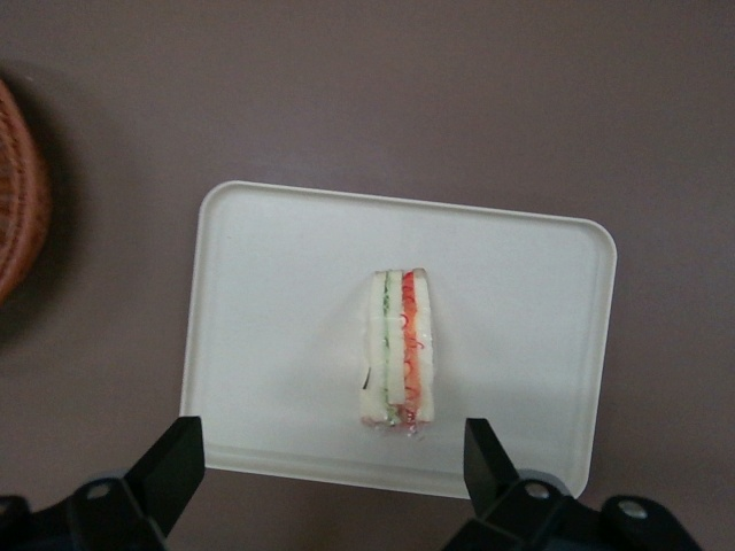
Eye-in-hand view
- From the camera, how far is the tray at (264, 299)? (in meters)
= 0.412
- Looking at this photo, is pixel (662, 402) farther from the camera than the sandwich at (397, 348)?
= yes
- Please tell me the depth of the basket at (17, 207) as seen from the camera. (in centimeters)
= 38.9
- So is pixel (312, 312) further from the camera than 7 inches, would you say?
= yes
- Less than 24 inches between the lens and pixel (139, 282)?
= yes
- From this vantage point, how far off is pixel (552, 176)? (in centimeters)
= 40.8
